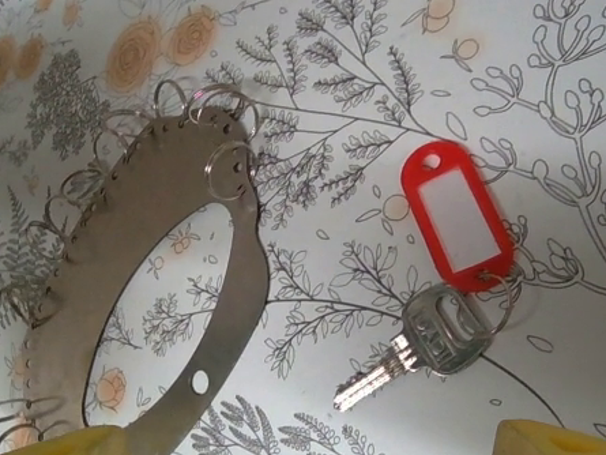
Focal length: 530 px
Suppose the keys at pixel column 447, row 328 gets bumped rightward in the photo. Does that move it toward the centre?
no
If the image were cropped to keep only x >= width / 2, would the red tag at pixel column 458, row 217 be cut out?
no
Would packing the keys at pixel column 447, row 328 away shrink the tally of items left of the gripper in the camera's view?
no
